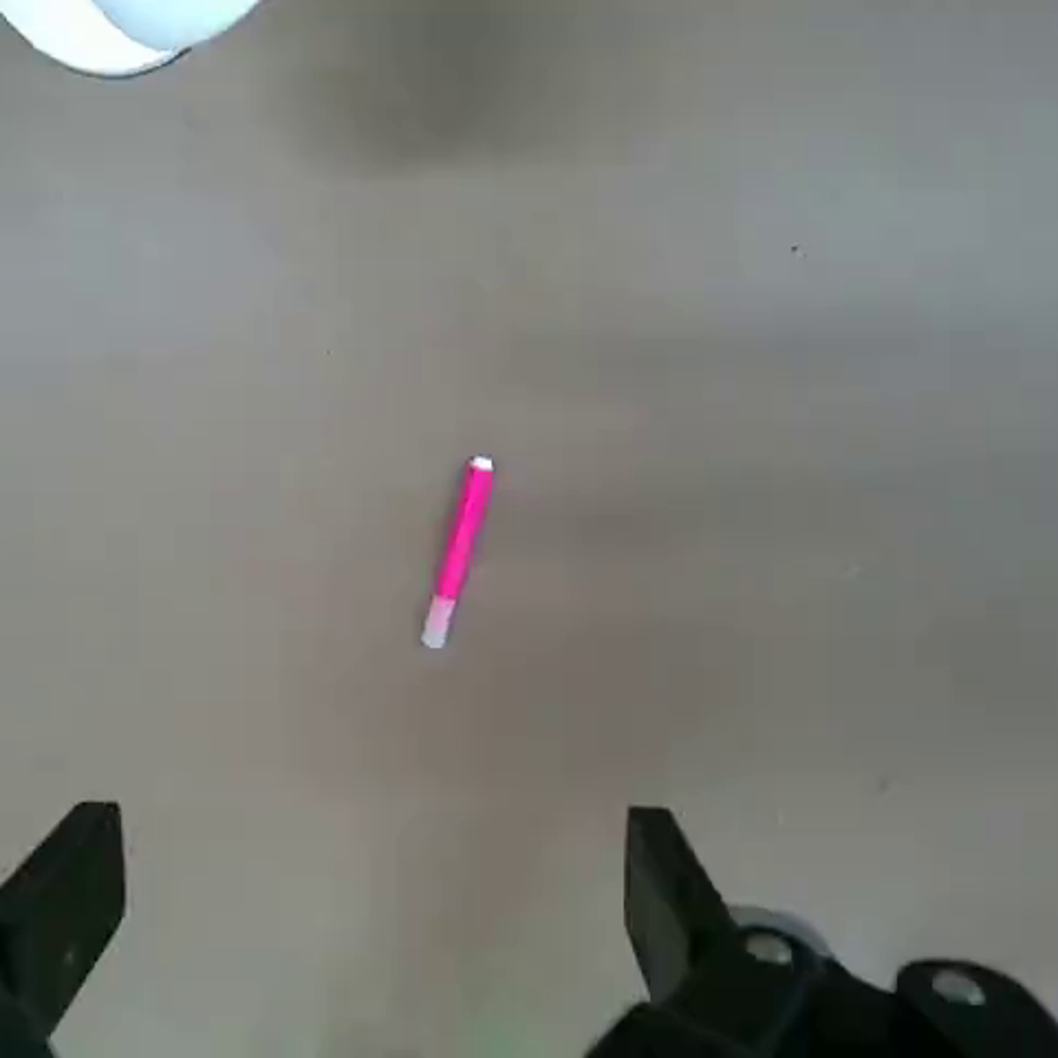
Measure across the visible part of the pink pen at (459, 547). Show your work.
Real size ≈ 13.3 cm
Edges: (433, 645), (485, 456)
Size in the image = √((485 - 433)² + (645 - 456)²) = 196 px
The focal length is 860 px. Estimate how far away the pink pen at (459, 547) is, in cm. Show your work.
Depth = focal length · real size / size in the image = 860 · 13.3 / 196 = 58.4 cm
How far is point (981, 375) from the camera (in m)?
0.559
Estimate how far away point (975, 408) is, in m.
0.565
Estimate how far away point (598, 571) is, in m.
0.582
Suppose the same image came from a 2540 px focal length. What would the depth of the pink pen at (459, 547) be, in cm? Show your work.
Depth = focal length · real size / size in the image = 2540 · 13.3 / 196 = 172.4 cm
